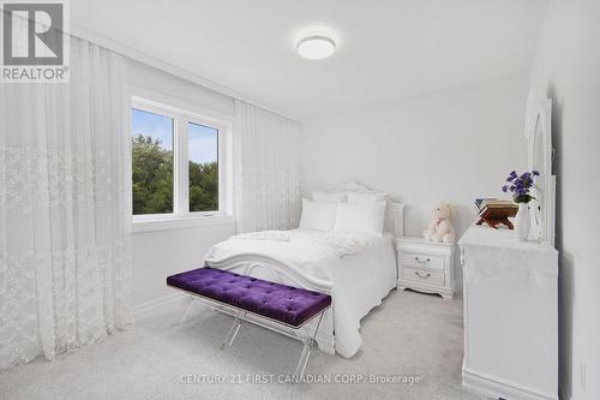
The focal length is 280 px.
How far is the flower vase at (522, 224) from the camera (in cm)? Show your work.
Opposite edges: (523, 203), (522, 240)
True span ≈ 22.6 cm
Apparent span = √((523 − 522)² + (240 − 203)²) = 37 px
Depth = focal length × true span / apparent span = 280 × 22.6 / 37 = 171.0 cm
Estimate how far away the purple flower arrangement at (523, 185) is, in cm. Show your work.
Opposite edges: (501, 188), (534, 188)
True span ≈ 19.9 cm
Apparent span = 534 − 501 = 33 px
Depth = focal length × true span / apparent span = 280 × 19.9 / 33 = 168.8 cm
